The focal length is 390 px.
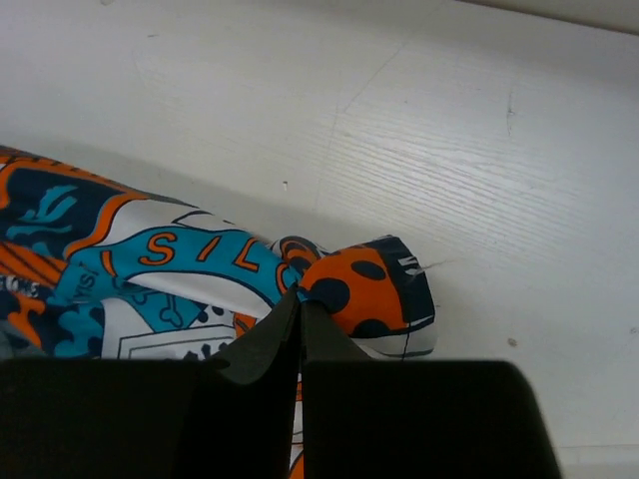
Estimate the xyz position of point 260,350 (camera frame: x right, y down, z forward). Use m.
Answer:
(-0.013, 0.022, 0.083)

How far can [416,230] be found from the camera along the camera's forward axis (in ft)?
0.934

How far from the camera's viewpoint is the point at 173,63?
1.126 ft

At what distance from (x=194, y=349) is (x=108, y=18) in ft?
1.048

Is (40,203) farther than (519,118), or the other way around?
(40,203)

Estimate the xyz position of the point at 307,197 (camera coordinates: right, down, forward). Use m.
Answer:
(-0.010, -0.039, 0.308)

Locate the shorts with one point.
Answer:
(363, 289)

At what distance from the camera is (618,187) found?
0.814ft

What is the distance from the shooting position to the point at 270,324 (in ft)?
0.330

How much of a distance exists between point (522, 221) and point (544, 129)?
6.3cm

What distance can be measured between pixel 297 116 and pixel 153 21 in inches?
6.77

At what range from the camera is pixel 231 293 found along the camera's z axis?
0.867 feet

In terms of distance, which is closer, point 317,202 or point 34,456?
point 34,456

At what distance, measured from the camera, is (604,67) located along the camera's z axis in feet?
0.819

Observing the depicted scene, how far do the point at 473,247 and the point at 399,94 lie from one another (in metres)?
0.124

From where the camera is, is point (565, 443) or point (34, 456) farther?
point (565, 443)

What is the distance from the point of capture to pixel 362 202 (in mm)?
296

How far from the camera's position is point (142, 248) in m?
0.290
